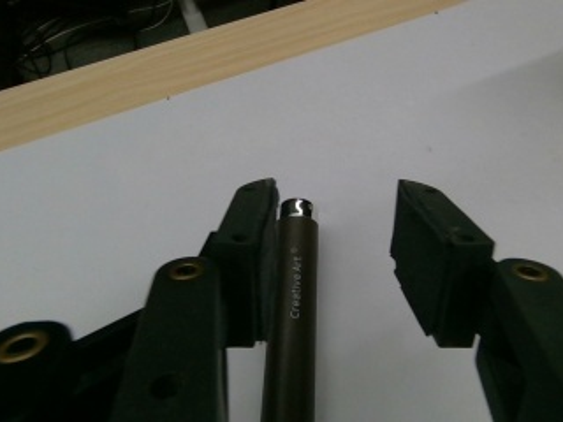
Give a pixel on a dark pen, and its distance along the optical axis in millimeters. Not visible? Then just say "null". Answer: <294, 308>, 146 millimetres
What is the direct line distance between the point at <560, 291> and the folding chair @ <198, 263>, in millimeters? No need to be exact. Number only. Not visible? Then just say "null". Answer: null
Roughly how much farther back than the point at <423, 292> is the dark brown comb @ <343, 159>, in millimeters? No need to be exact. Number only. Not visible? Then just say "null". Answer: null
